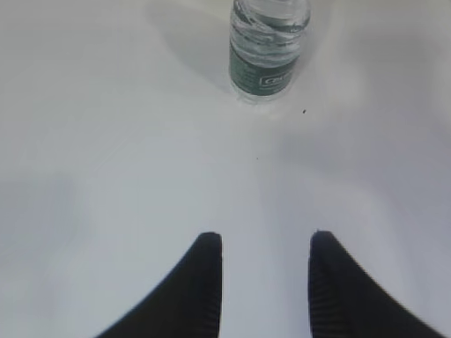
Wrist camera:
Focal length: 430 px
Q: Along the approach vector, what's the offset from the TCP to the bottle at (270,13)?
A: 0.208 m
